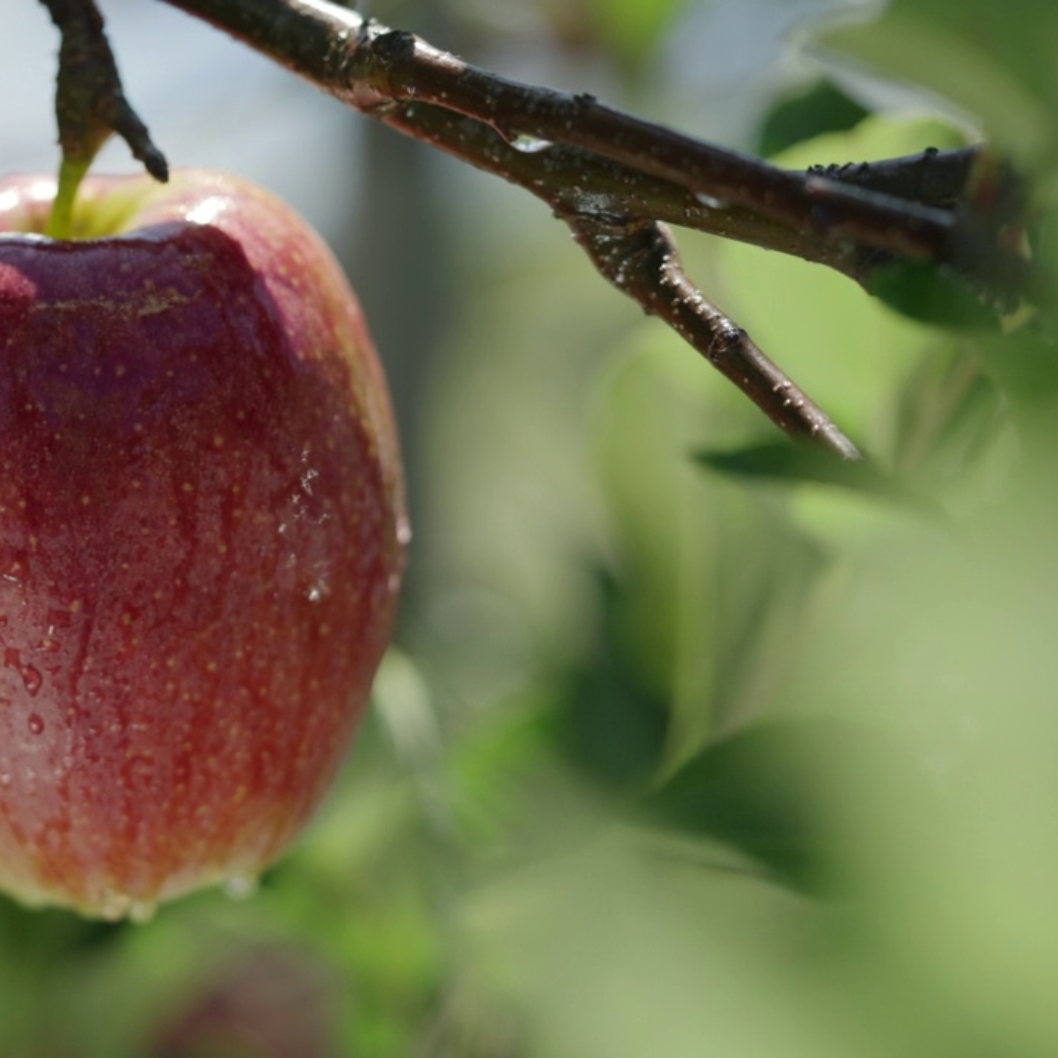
What's the as-the-crow-flies distance from the red apple at (90, 528) to the twig at (704, 322)?
7.2 cm
